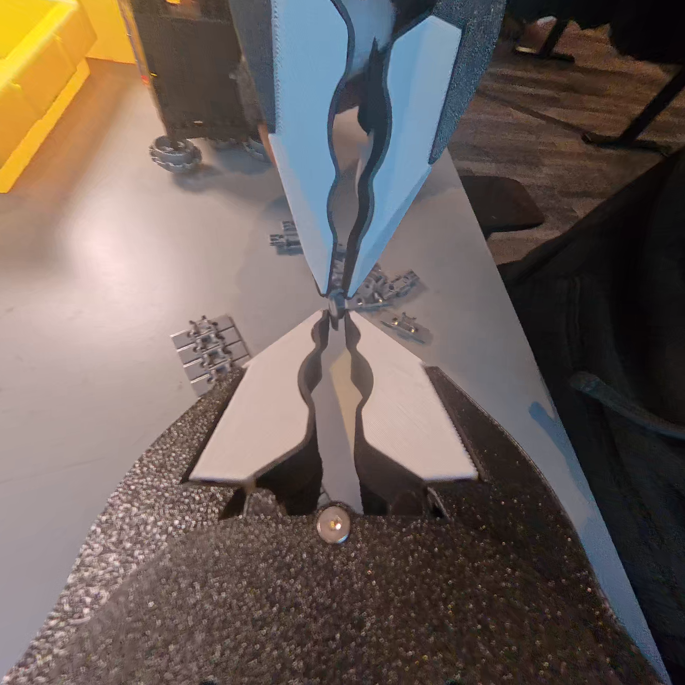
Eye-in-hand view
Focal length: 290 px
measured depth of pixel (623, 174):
68 inches
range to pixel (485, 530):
2 inches
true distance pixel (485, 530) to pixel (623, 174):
101 inches
